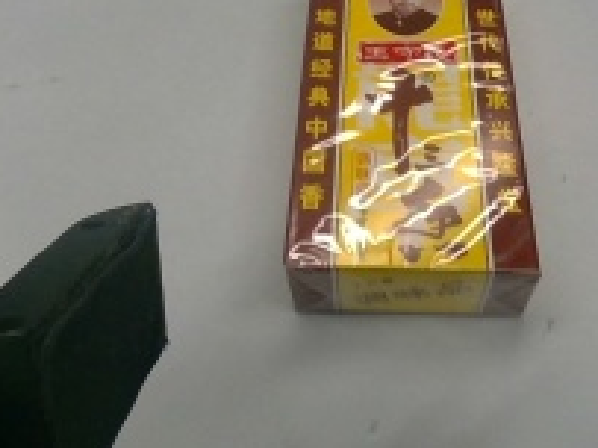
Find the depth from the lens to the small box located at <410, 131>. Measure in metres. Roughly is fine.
Roughly 0.16m from the viewpoint.
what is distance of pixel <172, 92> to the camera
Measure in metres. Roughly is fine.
About 0.21m from the camera.
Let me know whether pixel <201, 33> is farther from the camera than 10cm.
yes
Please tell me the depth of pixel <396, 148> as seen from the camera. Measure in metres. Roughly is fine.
Depth: 0.16m.
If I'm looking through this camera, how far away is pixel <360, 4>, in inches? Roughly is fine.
It's roughly 7in from the lens.
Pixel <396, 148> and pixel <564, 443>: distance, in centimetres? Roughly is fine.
Roughly 8cm in a straight line.
